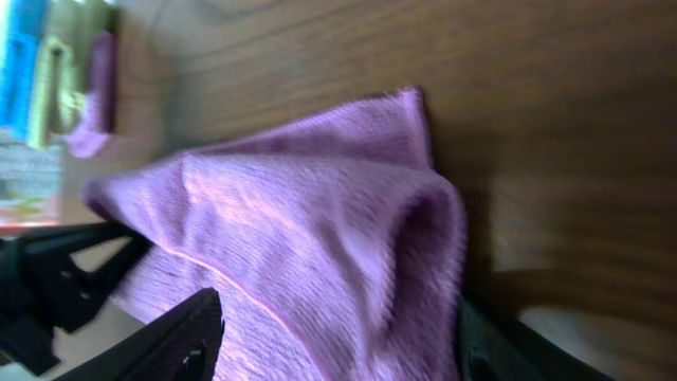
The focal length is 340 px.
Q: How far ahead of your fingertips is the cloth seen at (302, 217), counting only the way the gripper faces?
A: 3.1 cm
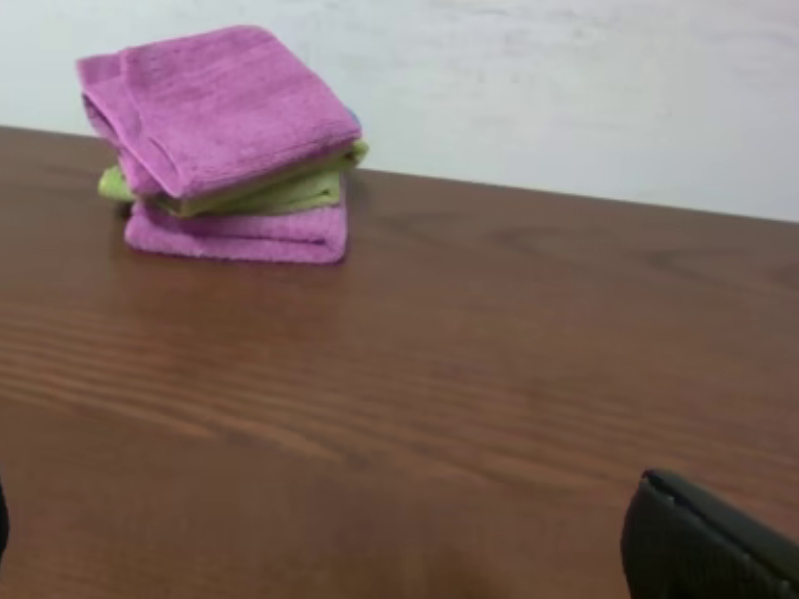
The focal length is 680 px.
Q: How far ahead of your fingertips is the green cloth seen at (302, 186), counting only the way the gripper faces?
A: 39.1 cm
